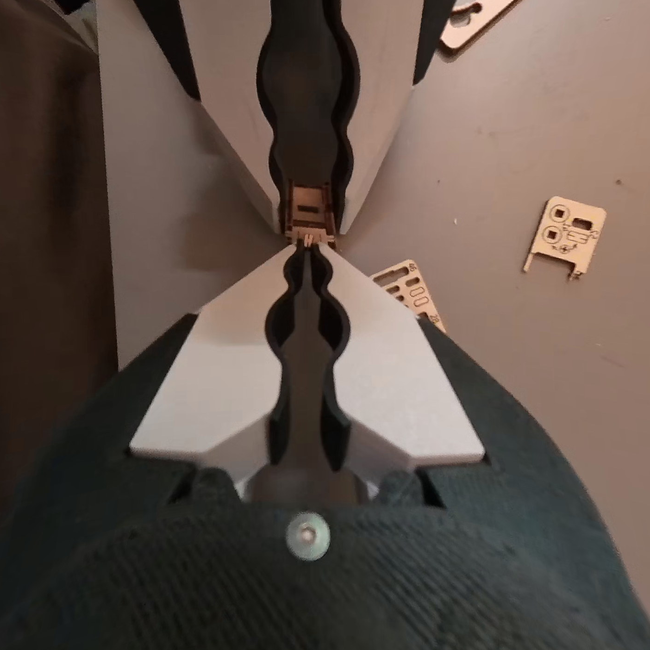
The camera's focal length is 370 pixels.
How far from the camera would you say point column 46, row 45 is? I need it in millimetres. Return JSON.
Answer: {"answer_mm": 168}
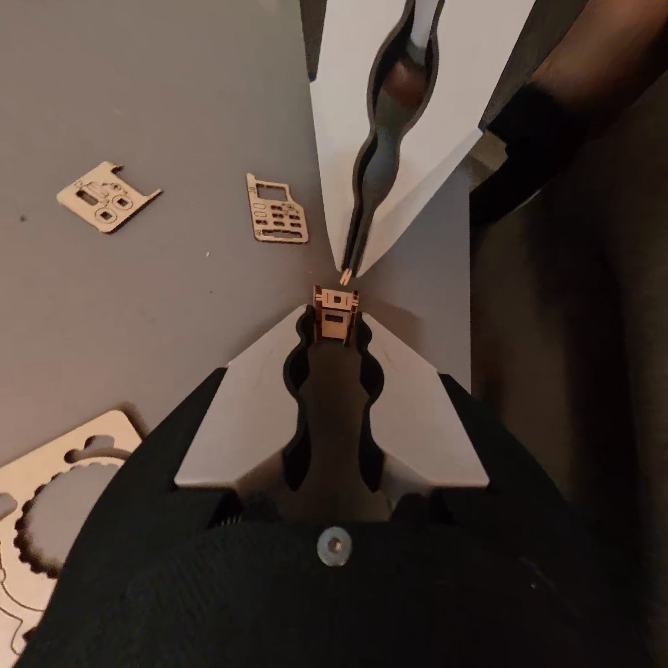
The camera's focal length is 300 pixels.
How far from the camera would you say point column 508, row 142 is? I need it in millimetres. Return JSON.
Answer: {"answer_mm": 278}
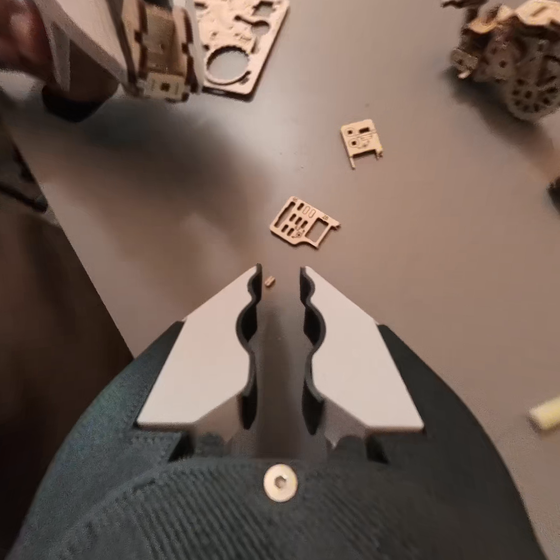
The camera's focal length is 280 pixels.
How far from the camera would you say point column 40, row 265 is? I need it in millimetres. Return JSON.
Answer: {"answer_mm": 192}
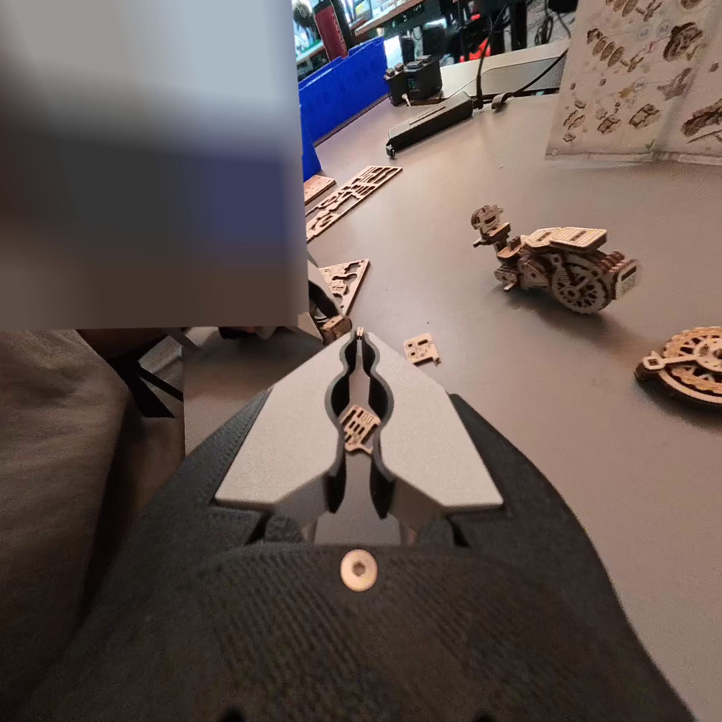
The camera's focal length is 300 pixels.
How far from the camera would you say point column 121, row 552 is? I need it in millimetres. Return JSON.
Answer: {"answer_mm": 56}
